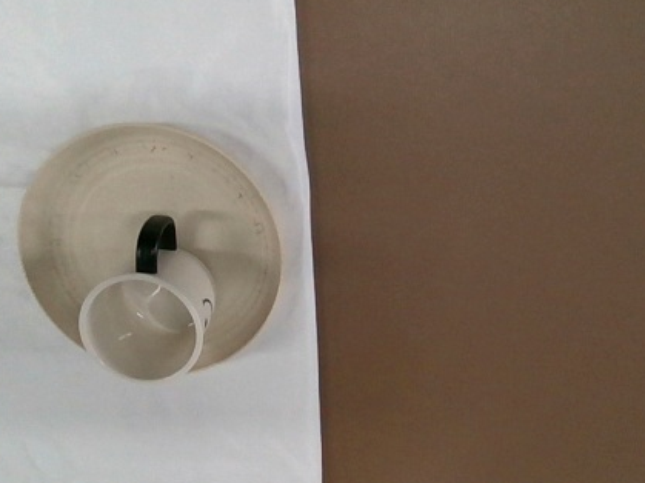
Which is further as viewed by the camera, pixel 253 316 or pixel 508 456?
pixel 508 456

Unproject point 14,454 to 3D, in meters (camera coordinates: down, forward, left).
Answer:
(0.221, 0.611, 0.318)

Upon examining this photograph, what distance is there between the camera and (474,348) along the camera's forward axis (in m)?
0.557

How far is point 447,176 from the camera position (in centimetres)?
51.4

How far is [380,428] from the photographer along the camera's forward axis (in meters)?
0.586

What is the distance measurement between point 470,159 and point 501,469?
324 mm

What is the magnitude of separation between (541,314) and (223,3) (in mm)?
383

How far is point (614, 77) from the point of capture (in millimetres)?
484

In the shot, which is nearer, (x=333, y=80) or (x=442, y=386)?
(x=333, y=80)

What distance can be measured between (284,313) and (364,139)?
0.569 feet

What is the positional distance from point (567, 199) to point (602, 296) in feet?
0.332

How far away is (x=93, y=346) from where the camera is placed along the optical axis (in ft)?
1.559

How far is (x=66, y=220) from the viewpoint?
0.535 m

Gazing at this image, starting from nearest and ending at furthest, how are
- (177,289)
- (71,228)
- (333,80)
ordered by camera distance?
(177,289), (333,80), (71,228)

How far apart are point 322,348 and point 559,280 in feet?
0.751

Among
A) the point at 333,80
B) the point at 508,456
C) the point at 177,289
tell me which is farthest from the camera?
the point at 508,456

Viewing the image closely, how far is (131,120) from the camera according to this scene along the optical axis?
0.513m

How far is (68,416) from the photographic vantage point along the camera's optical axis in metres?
0.595

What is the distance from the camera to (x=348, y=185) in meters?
0.521

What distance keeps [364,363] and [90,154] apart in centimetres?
30.7

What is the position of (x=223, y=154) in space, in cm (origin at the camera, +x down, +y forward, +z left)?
(-7.1, 50.4, 8.1)

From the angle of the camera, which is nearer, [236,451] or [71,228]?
[71,228]

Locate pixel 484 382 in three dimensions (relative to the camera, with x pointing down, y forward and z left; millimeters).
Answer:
(138, 566, -158)
